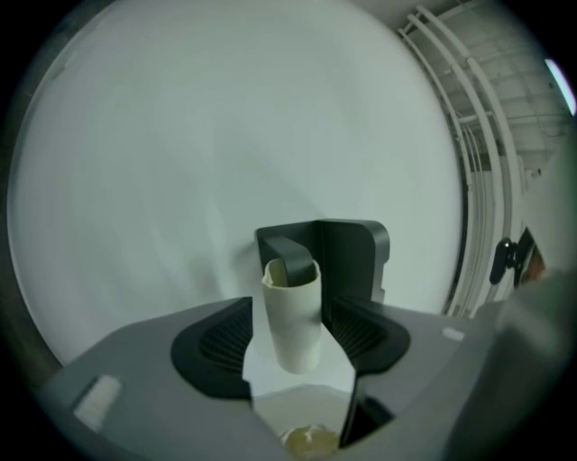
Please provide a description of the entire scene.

A smooth white surface fills most of the fisheye view, and a gripper with dark jaws occupies the lower part around a pale cylinder with an open top. A black angular object stands just behind the cylinder. Curved white rails or pipes and part of a pale room are visible at the upper right.

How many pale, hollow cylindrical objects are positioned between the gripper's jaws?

One

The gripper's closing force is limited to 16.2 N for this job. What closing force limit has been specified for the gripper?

16.2 N

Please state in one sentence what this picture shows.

The picture shows a wide-angle view from a gripper whose dark jaws are at a pale, hollow cylindrical object, with a large, plain white surface beyond.

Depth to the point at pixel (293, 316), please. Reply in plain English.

Depth: 7.4 cm.

